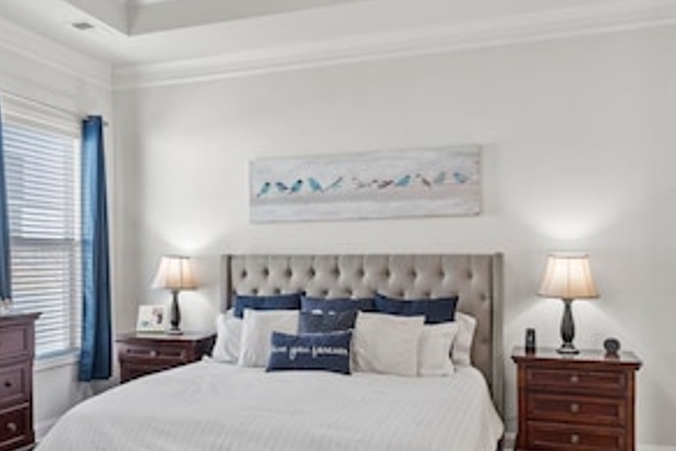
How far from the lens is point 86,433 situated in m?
2.65

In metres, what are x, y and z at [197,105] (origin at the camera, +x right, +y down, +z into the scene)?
(-1.13, -0.94, 5.22)

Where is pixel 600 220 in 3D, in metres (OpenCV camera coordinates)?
(1.70, -0.01, 4.27)

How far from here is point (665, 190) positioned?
164 inches

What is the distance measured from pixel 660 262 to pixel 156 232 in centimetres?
373

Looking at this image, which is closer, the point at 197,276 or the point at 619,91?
the point at 619,91

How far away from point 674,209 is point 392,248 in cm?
180

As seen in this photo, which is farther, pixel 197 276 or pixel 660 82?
pixel 197 276

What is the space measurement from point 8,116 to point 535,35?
11.9 ft

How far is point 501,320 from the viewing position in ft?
14.1

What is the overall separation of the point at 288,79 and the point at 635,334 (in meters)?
3.02

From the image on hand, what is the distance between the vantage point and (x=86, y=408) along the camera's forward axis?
9.11ft

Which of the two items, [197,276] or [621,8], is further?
[197,276]

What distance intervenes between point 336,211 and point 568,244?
1.60 metres

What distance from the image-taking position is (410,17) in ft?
14.3

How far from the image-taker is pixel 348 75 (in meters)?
4.84

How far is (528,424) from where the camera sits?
3.84 m

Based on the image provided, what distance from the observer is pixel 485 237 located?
4448 mm

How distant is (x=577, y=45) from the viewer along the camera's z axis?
438 centimetres

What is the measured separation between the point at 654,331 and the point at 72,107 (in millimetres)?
4447

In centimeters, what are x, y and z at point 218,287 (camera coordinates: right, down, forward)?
(-95, 51, 503)
